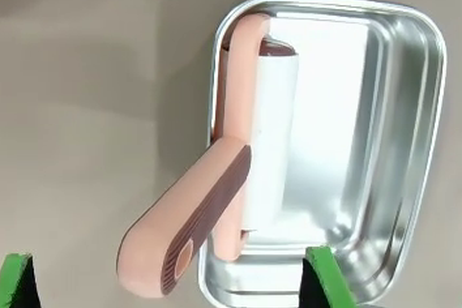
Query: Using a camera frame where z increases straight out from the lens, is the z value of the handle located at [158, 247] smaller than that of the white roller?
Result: yes
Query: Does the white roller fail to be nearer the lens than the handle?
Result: yes
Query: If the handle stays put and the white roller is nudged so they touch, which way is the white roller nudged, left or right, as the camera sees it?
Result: left
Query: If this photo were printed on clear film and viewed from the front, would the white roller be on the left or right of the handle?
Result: right
